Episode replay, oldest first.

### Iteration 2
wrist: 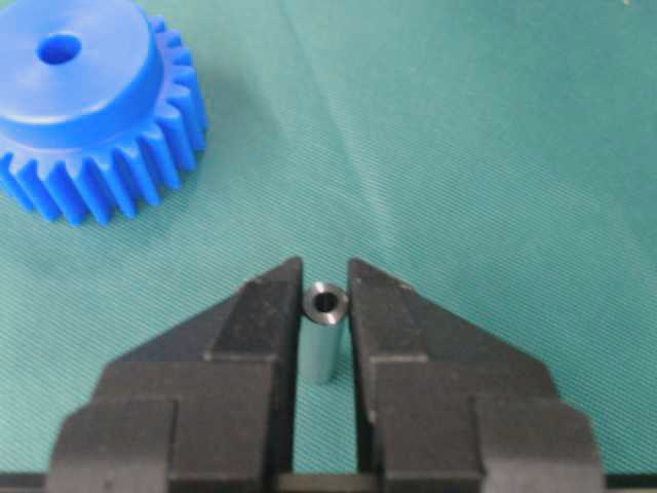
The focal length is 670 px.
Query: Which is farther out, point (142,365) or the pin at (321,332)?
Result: the pin at (321,332)
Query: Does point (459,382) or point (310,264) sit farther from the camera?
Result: point (310,264)
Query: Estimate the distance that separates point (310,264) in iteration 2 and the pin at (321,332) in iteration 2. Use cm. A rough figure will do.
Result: 7 cm

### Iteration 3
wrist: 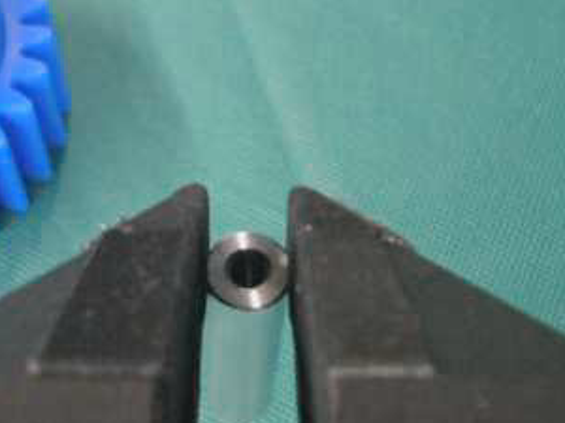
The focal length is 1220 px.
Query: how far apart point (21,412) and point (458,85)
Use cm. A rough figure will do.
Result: 22 cm

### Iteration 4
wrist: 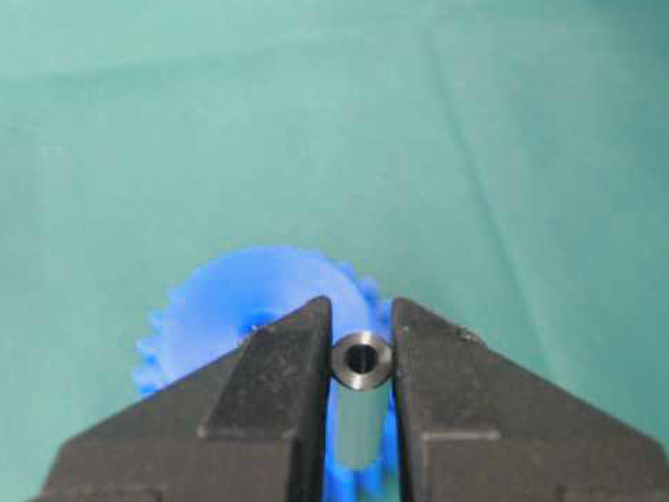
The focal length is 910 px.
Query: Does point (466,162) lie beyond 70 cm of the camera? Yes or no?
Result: no
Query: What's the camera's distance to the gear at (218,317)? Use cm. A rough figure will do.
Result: 25 cm
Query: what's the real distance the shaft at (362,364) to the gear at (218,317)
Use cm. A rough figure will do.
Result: 10 cm
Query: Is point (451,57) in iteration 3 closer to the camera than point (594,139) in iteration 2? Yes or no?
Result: no

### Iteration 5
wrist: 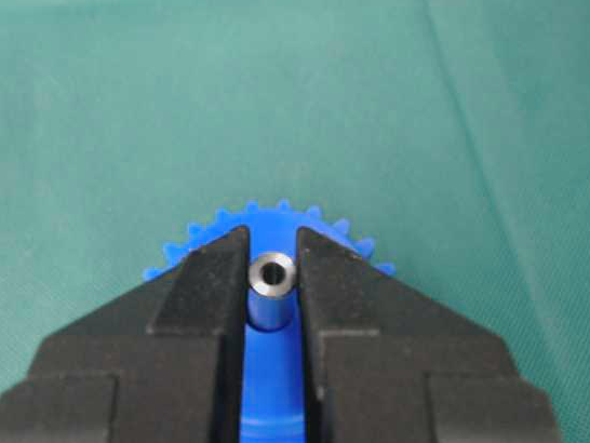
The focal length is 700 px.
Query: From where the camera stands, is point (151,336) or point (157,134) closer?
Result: point (151,336)
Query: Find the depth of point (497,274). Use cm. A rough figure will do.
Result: 23 cm
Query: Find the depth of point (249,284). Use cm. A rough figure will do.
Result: 15 cm

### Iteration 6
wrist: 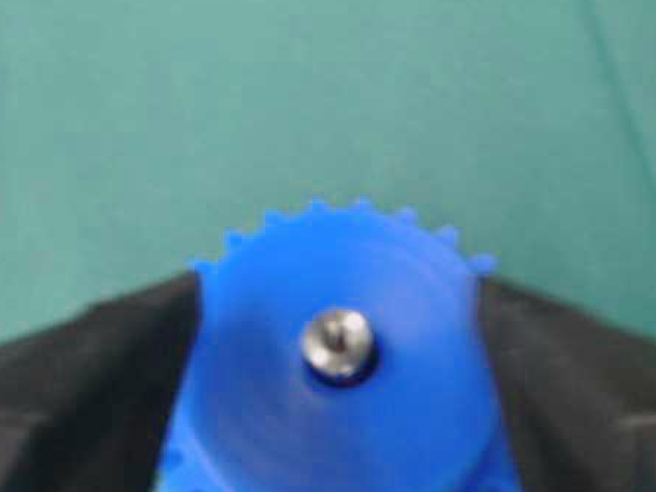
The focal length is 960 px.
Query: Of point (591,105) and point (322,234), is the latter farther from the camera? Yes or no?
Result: no
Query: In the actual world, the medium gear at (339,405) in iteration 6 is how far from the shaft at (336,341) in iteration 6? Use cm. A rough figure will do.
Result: 1 cm
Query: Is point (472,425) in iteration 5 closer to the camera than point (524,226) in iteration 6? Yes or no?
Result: yes
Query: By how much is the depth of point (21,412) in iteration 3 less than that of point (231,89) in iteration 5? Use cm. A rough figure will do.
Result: 18 cm
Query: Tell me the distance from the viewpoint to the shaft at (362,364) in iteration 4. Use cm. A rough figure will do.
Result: 16 cm
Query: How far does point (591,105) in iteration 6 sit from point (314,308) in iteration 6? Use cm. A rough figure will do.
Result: 11 cm
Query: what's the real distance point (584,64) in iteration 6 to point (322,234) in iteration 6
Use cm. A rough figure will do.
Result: 11 cm
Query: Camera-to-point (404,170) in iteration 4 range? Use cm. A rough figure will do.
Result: 34 cm
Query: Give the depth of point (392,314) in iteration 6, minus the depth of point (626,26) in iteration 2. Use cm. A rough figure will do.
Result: -10 cm
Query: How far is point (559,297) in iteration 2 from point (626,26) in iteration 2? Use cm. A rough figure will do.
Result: 13 cm
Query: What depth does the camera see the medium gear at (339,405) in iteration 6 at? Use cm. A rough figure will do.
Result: 16 cm
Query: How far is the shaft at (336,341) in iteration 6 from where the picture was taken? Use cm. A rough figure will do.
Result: 17 cm
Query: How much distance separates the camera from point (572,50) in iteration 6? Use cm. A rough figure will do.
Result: 25 cm
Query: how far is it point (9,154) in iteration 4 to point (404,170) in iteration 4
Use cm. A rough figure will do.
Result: 15 cm
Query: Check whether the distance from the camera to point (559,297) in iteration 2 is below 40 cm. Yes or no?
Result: yes
